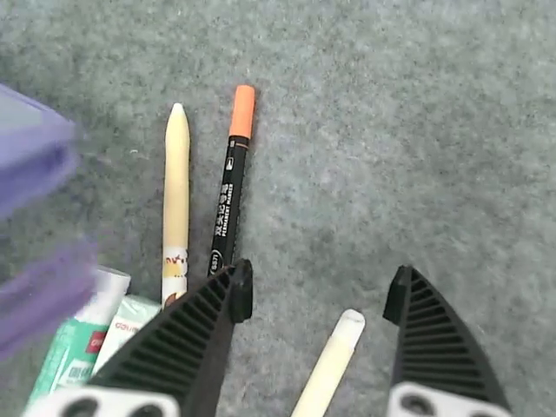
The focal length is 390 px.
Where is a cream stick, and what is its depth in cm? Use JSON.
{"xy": [328, 369], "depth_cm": 17.0}
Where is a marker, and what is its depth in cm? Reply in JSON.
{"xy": [230, 188], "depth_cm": 18.1}
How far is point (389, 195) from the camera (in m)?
0.196
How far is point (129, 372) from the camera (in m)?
0.081
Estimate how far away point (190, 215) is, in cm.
18.5
